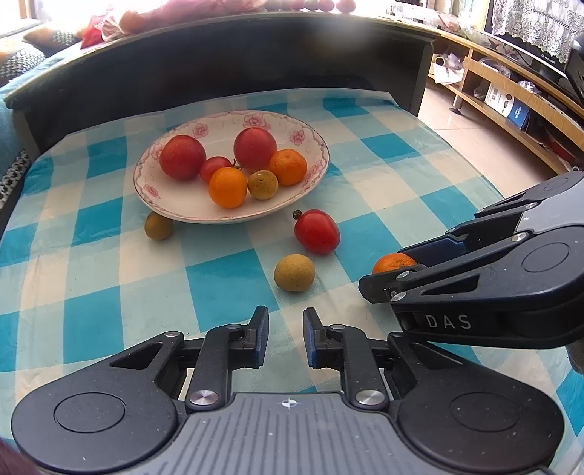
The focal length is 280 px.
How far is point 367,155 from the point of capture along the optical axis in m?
0.304

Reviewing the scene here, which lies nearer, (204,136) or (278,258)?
(278,258)

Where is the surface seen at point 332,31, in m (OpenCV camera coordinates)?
(0.055, -0.281, 0.306)

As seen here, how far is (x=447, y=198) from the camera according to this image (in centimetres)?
25.8

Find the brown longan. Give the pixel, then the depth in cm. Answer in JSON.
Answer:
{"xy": [294, 272], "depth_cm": 18.3}

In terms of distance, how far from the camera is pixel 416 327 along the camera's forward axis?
10.2 cm

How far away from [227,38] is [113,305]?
0.311 metres

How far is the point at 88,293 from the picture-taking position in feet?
0.582

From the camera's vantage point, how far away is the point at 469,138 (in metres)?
0.978

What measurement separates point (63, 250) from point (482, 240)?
0.334 metres

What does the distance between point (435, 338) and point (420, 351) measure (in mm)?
14

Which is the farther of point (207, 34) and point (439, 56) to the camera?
point (439, 56)

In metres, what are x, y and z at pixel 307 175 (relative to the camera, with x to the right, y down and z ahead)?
(0.014, -0.057, 0.252)

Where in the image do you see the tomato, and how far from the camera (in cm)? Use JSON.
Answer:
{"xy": [317, 231], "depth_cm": 20.3}

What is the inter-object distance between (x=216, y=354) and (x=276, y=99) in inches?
13.82

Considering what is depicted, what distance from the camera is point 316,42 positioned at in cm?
31.6

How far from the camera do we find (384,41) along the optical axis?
13.45 inches

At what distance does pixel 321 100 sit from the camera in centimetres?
37.3

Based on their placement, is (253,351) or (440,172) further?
(440,172)
